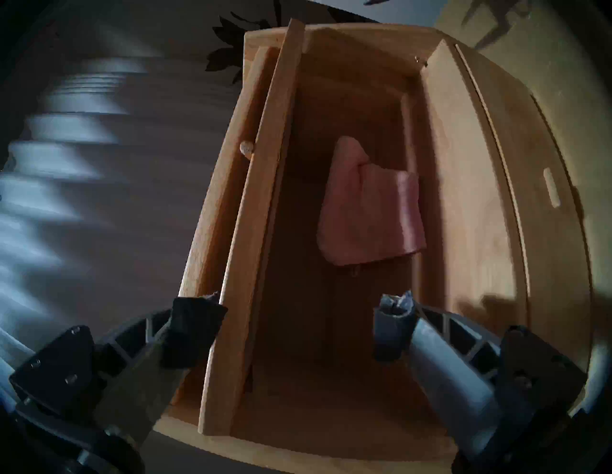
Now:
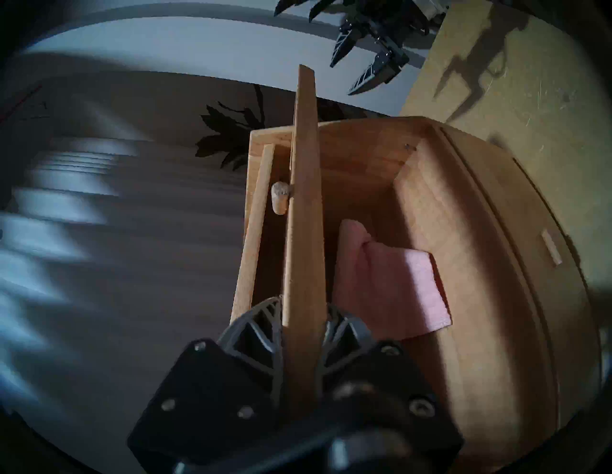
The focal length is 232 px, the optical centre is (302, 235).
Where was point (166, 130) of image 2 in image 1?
[177, 45]
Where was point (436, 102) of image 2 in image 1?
[464, 28]
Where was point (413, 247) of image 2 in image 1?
[407, 168]
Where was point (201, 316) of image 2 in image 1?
hidden
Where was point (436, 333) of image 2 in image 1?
[411, 255]
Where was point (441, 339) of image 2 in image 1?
[414, 262]
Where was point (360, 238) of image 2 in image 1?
[355, 158]
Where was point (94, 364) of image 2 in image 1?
[106, 277]
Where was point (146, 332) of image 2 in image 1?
[156, 247]
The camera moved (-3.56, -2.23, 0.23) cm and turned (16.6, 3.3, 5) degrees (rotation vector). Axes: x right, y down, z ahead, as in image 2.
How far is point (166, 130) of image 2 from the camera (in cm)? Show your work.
Same point in image 1: (177, 45)
Lens distortion: too large to triangulate
Depth ~ 161.8 cm
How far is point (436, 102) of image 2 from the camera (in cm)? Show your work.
Same point in image 1: (464, 28)
Lens distortion: too large to triangulate
Depth ~ 51.5 cm
